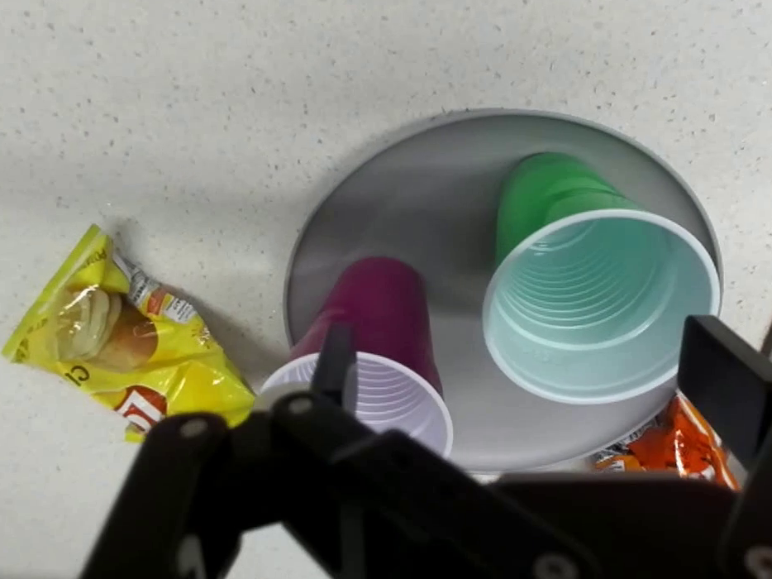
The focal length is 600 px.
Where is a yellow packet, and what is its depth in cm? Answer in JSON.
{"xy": [111, 333], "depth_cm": 34.6}
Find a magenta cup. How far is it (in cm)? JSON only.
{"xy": [376, 300], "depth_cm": 31.3}
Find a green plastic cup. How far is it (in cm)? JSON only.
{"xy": [603, 278], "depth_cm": 31.8}
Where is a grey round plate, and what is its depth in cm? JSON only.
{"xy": [409, 209], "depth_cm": 35.0}
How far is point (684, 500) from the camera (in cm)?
8.8
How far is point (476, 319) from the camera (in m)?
0.388
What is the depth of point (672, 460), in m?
0.393
